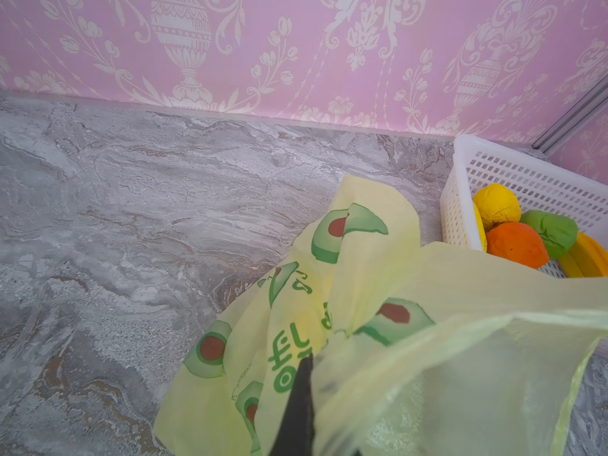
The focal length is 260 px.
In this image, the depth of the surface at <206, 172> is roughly 38.9 cm.
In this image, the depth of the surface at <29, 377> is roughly 23.1 cm.
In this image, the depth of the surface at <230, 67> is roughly 43.6 cm.
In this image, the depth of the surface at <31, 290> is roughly 26.7 cm.
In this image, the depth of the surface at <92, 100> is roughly 42.4 cm.
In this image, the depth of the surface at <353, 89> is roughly 49.2 cm.
